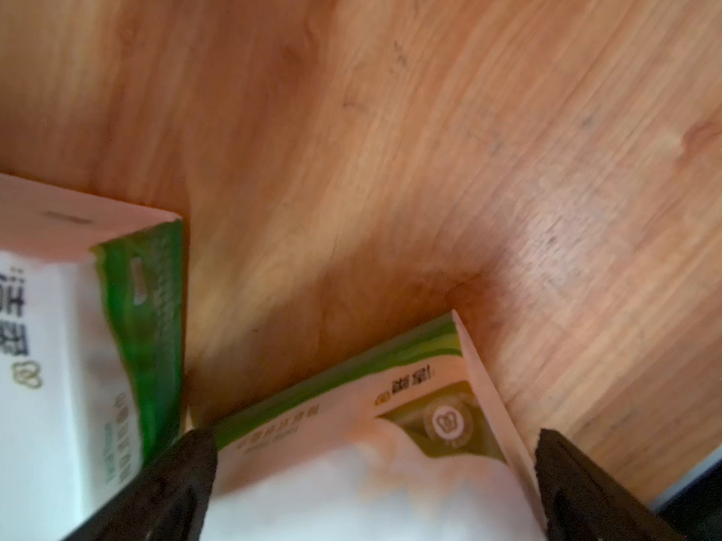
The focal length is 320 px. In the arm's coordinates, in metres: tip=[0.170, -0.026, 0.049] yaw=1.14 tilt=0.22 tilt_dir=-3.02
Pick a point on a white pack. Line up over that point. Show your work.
White pack: at (55, 269)
Going straight down, the gripper lands at: (381, 450)
Error right in the picture ≈ -0.082 m
Error up in the picture ≈ 0.051 m
Picture right, in the arm's axes = (cos(yaw), sin(yaw)) = (cos(1.14), sin(1.14)) = (0.418, 0.909)
Picture up, in the arm's axes = (-sin(yaw), cos(yaw)) = (-0.909, 0.418)
Move = error right × picture right + error up × picture up = -0.082 × (0.418, 0.909) + 0.051 × (-0.909, 0.418) = (-0.081, -0.053) m
Target = tip + move = (0.170, -0.026) + (-0.081, -0.053) = (0.089, -0.079) m
Distance to move = √((-0.081)² + (-0.053)²) = 0.097 m
Lined up to begin with (within 0.02 m)? 0.097 ≥ 0.02, so no
